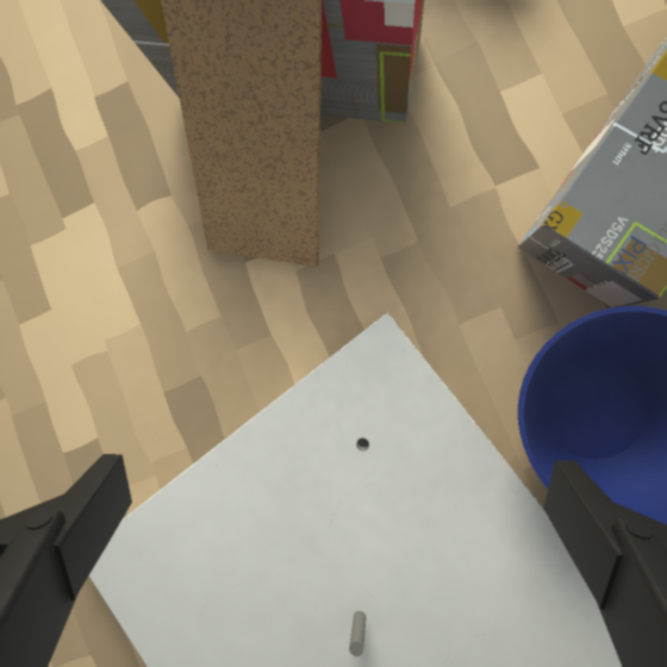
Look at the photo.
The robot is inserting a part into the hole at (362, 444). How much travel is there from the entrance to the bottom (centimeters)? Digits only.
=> 1.0
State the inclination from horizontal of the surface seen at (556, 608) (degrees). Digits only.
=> 0
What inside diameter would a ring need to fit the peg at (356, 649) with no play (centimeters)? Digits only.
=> 0.6
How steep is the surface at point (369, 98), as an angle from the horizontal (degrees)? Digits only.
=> 90
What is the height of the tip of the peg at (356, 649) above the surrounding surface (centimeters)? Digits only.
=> 2.4
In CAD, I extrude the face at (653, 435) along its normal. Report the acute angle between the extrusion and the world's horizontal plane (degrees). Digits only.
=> 34
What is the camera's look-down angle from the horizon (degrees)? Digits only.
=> 82
